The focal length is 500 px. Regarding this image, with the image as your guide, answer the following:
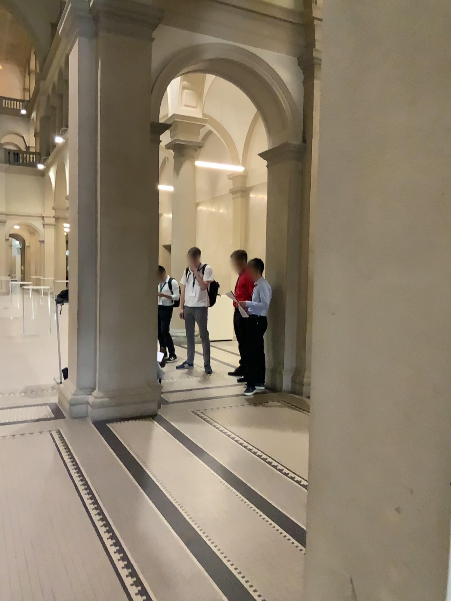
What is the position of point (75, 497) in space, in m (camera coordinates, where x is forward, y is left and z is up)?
(3.36, 1.00, -1.36)

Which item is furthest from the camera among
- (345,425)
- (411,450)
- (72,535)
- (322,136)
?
(72,535)

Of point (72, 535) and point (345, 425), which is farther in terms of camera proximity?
point (72, 535)

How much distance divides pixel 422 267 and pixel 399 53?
0.53m

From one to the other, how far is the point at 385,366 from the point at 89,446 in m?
3.61

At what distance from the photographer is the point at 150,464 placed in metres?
3.96

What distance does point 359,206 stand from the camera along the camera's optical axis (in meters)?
1.38

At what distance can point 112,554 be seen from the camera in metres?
2.69

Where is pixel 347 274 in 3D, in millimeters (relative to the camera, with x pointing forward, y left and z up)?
(1430, -350, 55)

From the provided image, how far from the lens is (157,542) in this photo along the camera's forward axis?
2830 mm

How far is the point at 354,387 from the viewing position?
1.40 m

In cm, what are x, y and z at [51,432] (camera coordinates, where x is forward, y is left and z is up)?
(465, 160, -128)

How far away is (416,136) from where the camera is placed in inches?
46.8

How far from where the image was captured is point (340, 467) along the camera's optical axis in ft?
4.73

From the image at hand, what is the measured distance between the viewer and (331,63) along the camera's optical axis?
1.50 meters

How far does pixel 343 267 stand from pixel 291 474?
2.74 metres

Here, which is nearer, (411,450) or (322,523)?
(411,450)

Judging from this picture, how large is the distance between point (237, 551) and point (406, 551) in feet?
5.73

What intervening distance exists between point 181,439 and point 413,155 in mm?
3868

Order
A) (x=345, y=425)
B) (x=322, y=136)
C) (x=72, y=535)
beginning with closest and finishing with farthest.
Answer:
(x=345, y=425) < (x=322, y=136) < (x=72, y=535)

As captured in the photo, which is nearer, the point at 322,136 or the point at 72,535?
the point at 322,136

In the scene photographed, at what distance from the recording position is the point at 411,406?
121cm

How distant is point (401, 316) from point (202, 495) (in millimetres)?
2625
